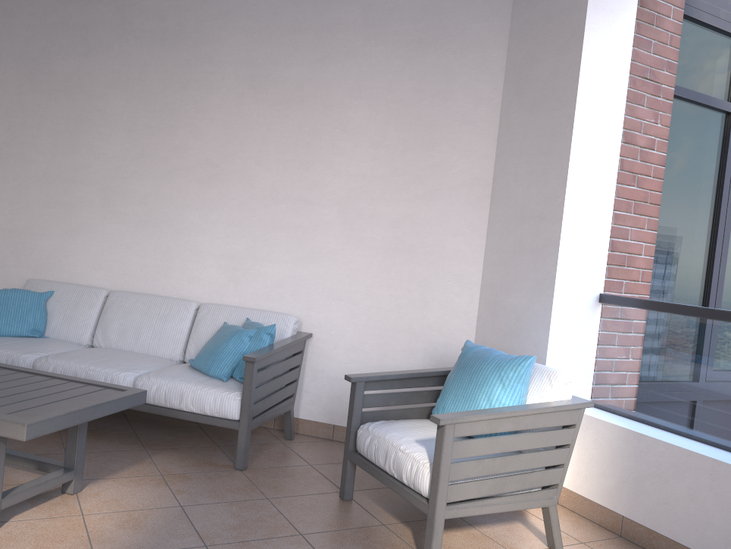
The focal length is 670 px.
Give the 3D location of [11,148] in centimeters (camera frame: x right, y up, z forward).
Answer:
(-257, 91, 486)

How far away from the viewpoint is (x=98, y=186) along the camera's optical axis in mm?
4654

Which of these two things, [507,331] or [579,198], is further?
[507,331]

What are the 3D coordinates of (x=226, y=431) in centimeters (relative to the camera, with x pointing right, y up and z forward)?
(-86, -96, 414)

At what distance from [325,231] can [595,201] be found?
1606mm

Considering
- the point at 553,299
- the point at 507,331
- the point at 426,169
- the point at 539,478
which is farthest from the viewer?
the point at 426,169

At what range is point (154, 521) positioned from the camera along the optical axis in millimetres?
2754

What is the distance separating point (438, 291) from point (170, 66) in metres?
2.35

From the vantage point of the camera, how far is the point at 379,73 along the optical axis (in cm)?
409

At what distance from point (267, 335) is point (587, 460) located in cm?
179

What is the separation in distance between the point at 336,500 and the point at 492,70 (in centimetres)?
252

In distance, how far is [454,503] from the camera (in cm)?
261

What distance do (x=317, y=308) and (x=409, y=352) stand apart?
0.64 meters

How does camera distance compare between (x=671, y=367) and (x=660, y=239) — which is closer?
(x=671, y=367)

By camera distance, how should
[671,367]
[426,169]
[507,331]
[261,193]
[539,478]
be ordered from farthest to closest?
[261,193]
[426,169]
[507,331]
[671,367]
[539,478]

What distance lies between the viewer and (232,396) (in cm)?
349

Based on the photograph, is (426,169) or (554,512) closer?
(554,512)

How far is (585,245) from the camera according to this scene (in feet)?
11.5

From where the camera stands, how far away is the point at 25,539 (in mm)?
2479

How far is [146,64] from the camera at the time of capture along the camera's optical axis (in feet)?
14.9

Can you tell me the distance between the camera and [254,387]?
3.47 metres

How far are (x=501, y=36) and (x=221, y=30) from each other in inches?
71.4

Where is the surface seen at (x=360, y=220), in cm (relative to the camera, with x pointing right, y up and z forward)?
(-3, 33, 413)
